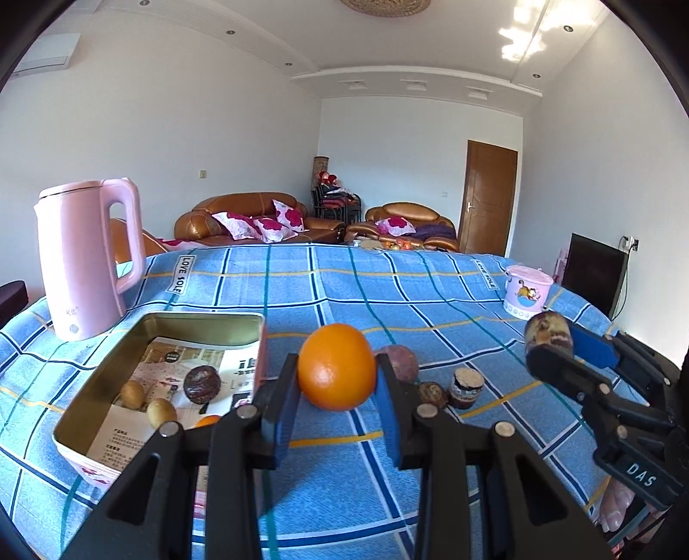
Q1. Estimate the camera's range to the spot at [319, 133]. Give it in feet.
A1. 13.7ft.

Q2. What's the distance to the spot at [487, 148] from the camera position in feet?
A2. 10.9ft.

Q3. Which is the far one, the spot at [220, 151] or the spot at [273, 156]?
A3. The spot at [273, 156].

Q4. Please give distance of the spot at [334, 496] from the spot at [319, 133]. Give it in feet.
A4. 16.7ft.

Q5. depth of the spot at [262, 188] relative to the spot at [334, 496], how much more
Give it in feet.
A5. 10.2ft.

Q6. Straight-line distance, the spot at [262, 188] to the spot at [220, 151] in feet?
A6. 2.9ft.

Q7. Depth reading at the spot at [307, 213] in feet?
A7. 12.4ft.

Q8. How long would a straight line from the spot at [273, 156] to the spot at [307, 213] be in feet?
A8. 3.3ft.

